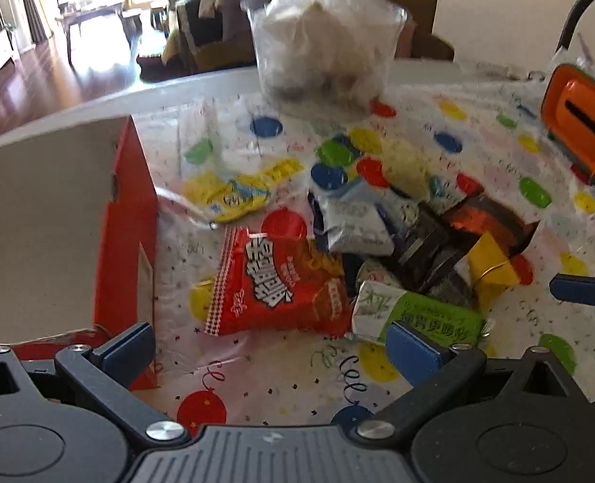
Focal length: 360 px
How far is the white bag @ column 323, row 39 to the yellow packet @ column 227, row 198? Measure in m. 0.215 m
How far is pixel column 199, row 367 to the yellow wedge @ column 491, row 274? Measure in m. 0.246 m
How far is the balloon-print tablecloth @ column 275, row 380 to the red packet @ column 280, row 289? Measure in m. 0.068 m
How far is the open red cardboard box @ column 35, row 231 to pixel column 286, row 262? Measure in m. 0.285 m
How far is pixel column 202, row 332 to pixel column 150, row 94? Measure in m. 0.431 m
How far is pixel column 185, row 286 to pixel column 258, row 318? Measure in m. 0.079 m
